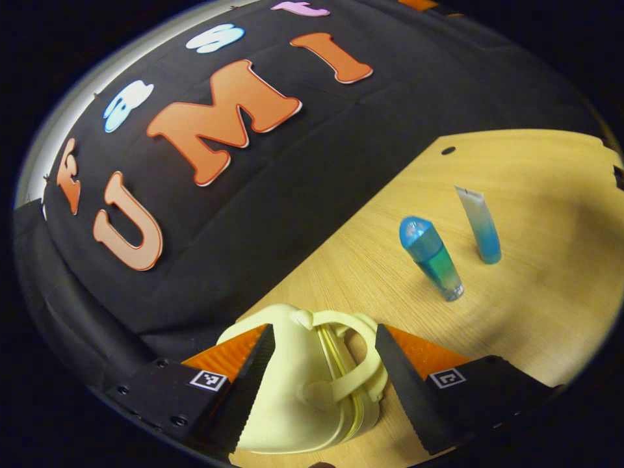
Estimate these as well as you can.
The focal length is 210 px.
**Check if point column 335, row 254 is closer to camera than point column 368, row 292. True or false?**
false

**Which one is closer to the lens, point column 217, row 153 or point column 217, row 289, in this image?**
Point column 217, row 153 is in front.

**distance from camera to point column 242, row 180? Measure in mm.**
564 millimetres.

**distance from camera to point column 292, row 351? Measure in mm.**
202 millimetres or so.

**Along the viewing direction, how far away is point column 156, row 234? Measure in mm.**
Somewhere near 538 millimetres.

